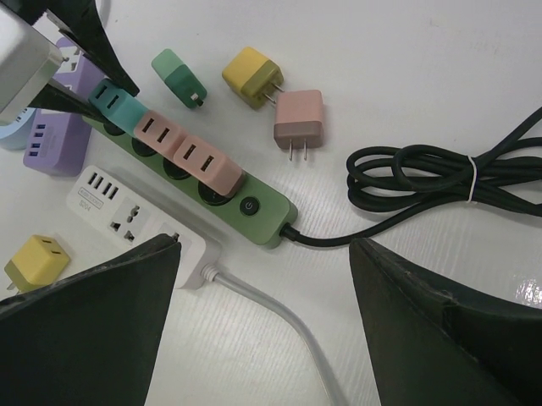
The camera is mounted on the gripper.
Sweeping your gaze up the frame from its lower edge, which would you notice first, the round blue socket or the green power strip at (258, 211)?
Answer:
The green power strip.
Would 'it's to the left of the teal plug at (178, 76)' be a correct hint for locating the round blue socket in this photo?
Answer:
Yes.
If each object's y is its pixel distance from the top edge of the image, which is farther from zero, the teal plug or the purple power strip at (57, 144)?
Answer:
The purple power strip.
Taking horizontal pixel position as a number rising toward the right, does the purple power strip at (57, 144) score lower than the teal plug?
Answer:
Yes.
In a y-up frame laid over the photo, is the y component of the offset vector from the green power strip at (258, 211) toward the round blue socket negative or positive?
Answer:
Positive.
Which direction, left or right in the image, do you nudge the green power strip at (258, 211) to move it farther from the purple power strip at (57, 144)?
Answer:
Right.
